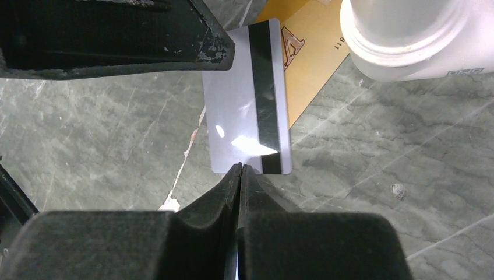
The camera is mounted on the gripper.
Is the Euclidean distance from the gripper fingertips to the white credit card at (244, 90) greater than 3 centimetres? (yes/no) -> yes
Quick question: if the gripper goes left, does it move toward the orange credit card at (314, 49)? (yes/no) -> no
